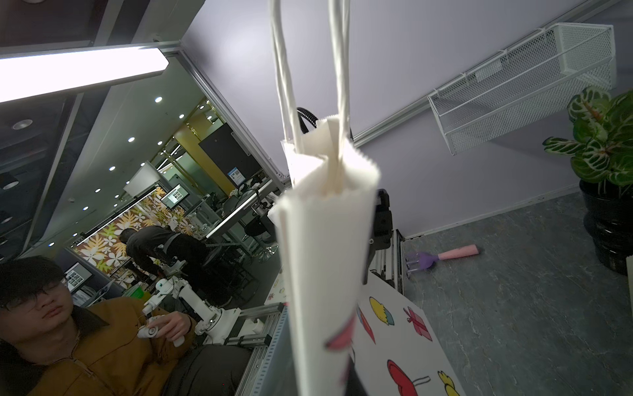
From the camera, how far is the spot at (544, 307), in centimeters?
44.4 centimeters
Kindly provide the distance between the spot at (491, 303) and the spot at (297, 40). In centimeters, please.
78.3 centimeters
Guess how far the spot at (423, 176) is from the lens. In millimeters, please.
698 millimeters
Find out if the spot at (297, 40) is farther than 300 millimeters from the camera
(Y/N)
Y
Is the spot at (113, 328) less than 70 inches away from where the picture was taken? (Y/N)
Y
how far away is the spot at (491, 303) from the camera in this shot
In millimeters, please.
505 millimeters
